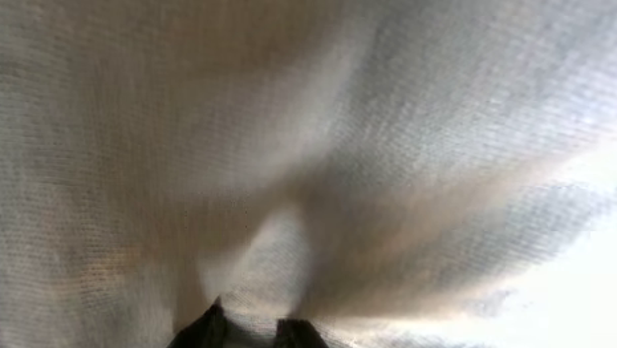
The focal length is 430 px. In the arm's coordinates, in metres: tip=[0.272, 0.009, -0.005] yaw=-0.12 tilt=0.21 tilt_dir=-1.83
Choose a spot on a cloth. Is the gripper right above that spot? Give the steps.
Cloth: at (251, 133)
Where the gripper would land: (247, 326)
Gap right in the picture: about 0.000 m
Gap up in the picture: about 0.049 m
Picture right, in the arm's axes = (cos(yaw), sin(yaw)) = (cos(-0.12), sin(-0.12)) = (0.993, -0.120)
Picture up, in the arm's axes = (-sin(yaw), cos(yaw)) = (0.120, 0.993)
Move = gap right * picture right + gap up * picture up = 0.000 * (0.993, -0.120) + 0.049 * (0.120, 0.993) = (0.006, 0.049) m
Target = tip + move = (0.272, 0.009) + (0.006, 0.049) = (0.278, 0.058) m
Length of the move = sqrt(0.006^2 + 0.049^2) = 0.049 m
Lined up (within 0.02 m)? 0.049 >= 0.02, so no
